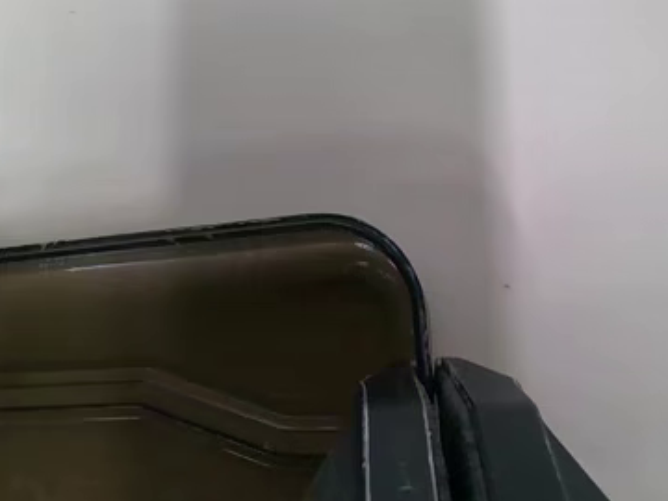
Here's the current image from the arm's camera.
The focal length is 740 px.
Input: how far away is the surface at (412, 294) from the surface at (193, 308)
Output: 0.032 m.
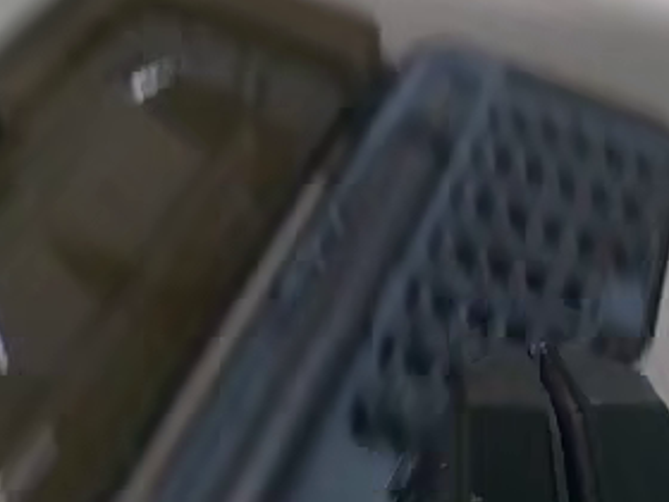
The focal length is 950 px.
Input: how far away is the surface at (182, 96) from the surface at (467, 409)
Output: 0.182 m.
